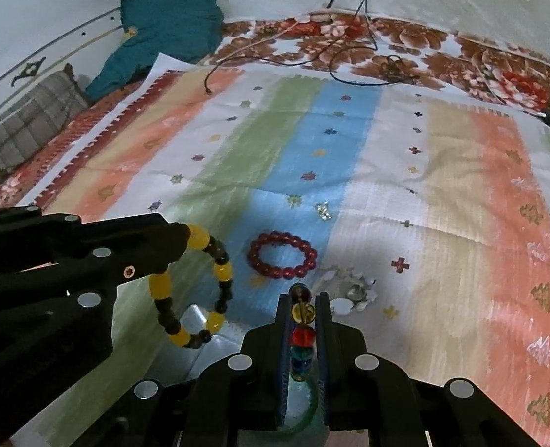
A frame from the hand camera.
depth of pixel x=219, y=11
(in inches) 35.8 inches
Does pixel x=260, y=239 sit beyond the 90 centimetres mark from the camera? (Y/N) N
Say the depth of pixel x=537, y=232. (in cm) 29.8 centimetres
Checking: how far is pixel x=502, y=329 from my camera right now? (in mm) 236 millimetres
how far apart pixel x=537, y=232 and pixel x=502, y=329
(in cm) 17.0 centimetres
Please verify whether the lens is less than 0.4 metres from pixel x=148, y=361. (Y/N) Y
